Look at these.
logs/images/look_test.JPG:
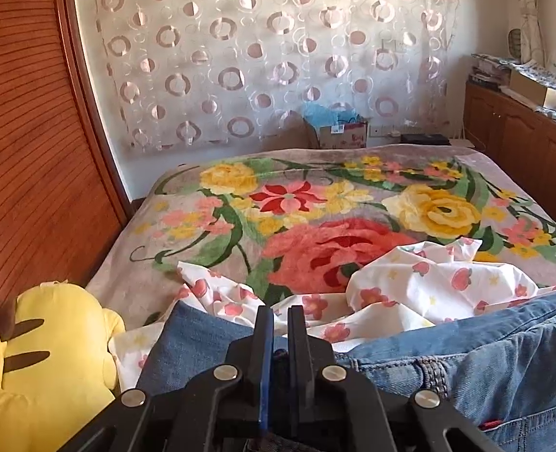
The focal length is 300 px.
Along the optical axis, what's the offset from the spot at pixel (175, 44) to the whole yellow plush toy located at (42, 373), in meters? -1.14
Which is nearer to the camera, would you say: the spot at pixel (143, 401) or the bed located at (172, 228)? spot at pixel (143, 401)
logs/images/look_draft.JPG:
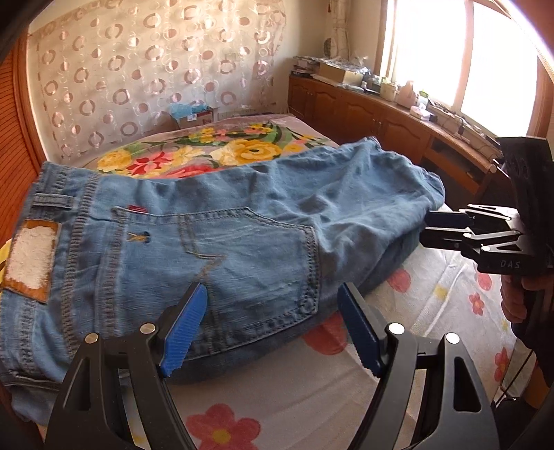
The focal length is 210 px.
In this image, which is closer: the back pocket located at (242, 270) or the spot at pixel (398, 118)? back pocket located at (242, 270)
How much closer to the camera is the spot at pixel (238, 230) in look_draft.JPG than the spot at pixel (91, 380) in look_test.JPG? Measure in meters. 0.14
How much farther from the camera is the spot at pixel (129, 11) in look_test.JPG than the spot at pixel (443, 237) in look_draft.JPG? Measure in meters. 1.10
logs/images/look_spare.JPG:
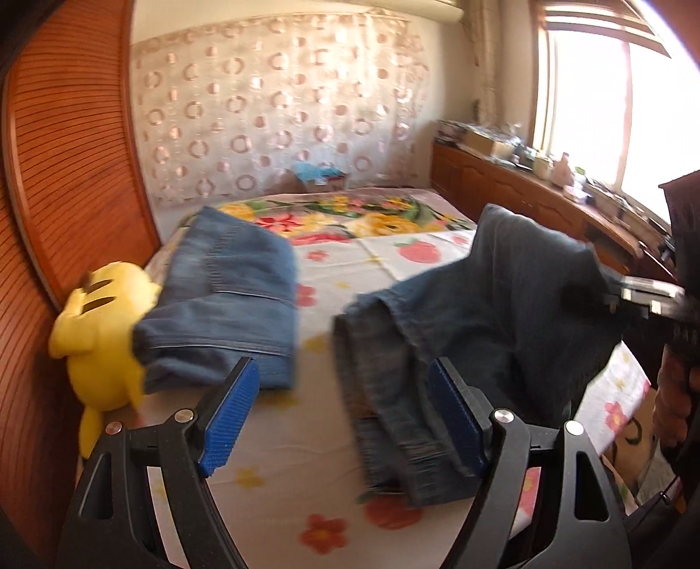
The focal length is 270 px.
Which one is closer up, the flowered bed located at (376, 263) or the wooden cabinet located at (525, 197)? flowered bed
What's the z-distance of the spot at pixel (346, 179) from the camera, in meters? 1.98
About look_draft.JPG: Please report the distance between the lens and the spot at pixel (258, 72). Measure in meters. 1.51
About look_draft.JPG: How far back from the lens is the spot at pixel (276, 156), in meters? 0.90
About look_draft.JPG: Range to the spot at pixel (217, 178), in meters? 0.24
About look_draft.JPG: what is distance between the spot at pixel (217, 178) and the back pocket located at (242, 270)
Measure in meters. 0.14
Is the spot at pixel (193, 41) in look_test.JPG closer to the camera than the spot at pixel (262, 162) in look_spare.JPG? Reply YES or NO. YES.
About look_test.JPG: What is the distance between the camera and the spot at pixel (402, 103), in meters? 1.64
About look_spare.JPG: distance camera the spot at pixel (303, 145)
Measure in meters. 1.77
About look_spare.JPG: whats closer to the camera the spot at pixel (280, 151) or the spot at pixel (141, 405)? spot at pixel (141, 405)
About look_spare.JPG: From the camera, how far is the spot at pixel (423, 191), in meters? 1.52
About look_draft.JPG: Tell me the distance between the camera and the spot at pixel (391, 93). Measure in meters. 1.15
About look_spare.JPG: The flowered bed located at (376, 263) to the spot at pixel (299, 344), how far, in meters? 0.18
